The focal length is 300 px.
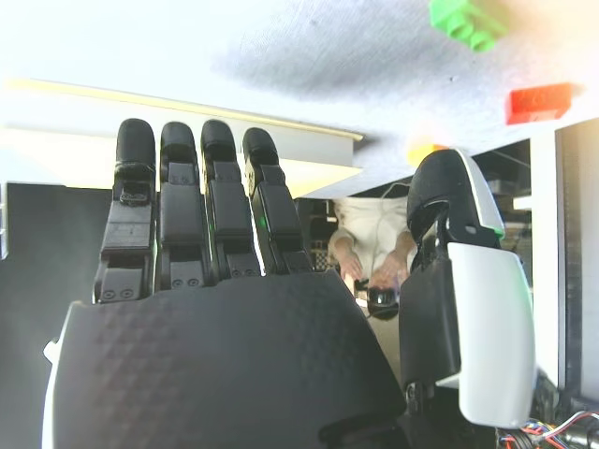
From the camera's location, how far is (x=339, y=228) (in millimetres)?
1485

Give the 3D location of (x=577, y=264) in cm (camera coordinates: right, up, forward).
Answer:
(39.4, -3.2, 41.0)

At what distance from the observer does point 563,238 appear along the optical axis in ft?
1.395

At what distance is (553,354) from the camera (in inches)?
17.56

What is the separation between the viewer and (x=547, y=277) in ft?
1.550

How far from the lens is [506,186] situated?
1033 millimetres

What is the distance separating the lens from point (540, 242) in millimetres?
497

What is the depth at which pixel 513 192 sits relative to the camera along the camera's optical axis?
3.413ft

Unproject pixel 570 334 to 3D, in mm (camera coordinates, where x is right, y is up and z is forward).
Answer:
(392, -136, 419)

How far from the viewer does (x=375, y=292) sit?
156.9 centimetres

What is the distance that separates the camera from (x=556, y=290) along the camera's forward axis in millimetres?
439

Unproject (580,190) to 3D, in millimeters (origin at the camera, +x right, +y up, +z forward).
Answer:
(397, 74, 408)
